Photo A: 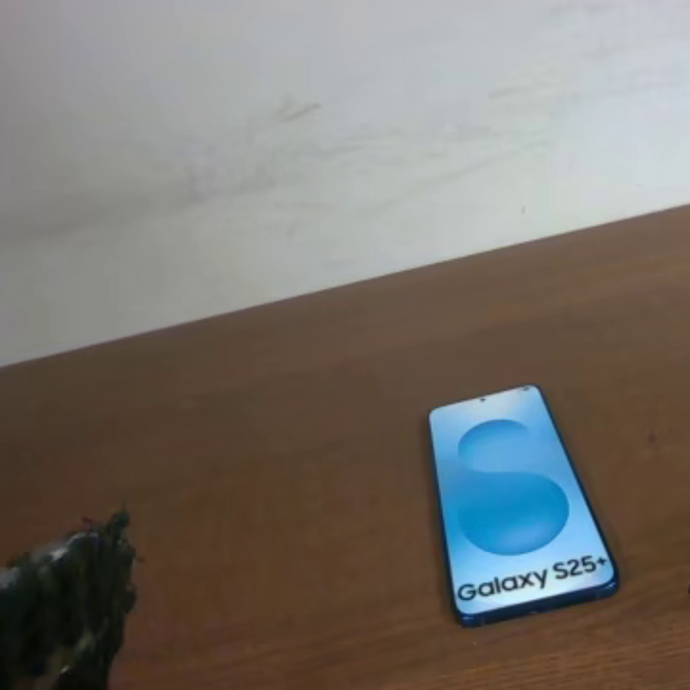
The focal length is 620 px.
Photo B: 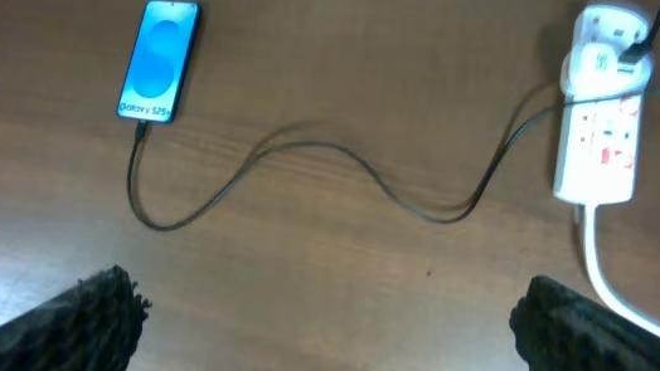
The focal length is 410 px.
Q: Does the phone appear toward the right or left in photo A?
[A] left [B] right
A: B
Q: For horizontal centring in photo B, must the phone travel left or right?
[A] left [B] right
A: B
